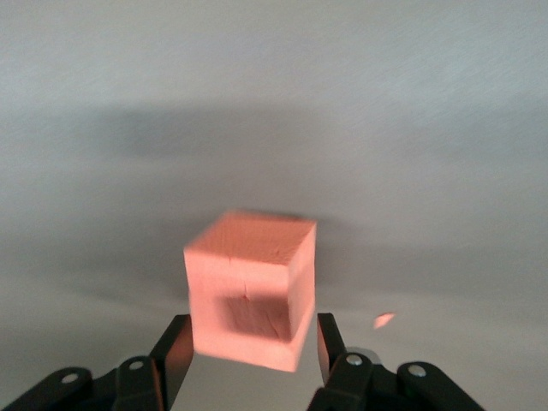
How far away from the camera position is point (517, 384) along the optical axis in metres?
0.249

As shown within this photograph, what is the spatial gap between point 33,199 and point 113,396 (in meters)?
0.203

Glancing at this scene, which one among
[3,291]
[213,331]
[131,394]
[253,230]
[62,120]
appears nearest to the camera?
[131,394]

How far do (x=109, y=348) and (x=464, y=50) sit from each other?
337 mm

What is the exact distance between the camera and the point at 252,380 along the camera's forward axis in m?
0.272

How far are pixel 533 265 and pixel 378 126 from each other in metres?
0.143

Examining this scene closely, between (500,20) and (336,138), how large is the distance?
0.109m

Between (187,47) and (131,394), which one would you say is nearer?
(131,394)

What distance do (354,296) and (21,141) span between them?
0.858 ft

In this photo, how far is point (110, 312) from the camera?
0.871ft

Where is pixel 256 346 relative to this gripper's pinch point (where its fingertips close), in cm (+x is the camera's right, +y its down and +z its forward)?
(0.1, 1.2, 0.7)

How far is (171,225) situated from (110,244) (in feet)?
0.170

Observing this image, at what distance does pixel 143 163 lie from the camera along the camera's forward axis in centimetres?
22.8

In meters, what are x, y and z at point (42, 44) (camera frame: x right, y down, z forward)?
(-0.150, -0.105, 0.211)

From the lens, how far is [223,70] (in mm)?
206

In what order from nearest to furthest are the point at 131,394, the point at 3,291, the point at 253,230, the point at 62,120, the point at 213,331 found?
the point at 131,394 → the point at 213,331 → the point at 253,230 → the point at 62,120 → the point at 3,291

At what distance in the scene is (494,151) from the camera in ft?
0.668

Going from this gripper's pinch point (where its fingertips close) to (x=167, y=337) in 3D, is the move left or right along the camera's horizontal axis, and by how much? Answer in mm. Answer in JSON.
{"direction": "left", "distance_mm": 33}

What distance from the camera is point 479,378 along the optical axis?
9.86 inches

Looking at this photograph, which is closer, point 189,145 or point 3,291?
point 189,145

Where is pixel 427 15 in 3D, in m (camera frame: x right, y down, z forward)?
(0.086, -0.109, 0.187)

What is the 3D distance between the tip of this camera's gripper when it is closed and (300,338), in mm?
36

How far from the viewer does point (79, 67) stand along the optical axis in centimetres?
21.3

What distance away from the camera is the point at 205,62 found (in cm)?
20.5

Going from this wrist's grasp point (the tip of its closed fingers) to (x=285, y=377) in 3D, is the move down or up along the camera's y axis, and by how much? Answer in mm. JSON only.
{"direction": "down", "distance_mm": 78}

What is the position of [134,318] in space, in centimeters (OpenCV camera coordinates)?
(-11.5, 9.0, 26.5)

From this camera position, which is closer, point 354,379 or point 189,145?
point 354,379
